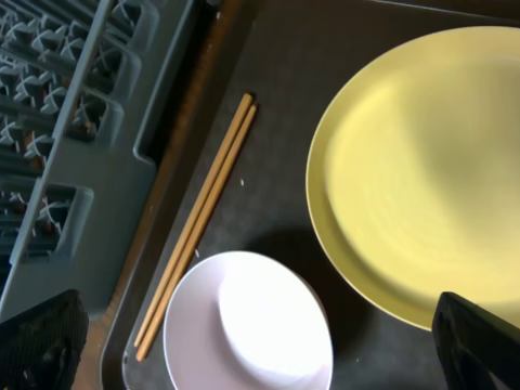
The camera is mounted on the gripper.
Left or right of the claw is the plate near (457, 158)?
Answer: right
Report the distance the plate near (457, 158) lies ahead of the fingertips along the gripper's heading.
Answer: 14.5 centimeters
